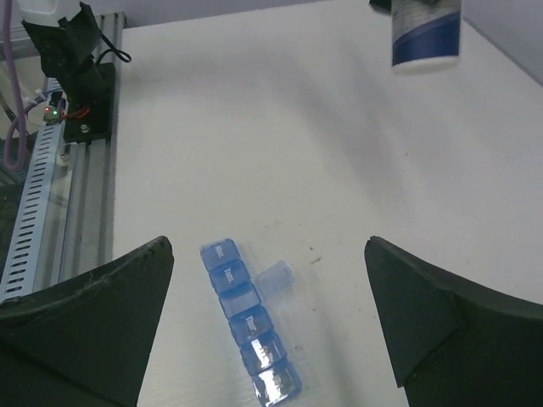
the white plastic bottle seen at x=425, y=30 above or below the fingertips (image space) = above
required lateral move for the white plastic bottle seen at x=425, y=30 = right
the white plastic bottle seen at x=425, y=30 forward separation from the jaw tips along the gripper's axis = 0.172 m
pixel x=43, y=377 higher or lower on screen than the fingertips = lower
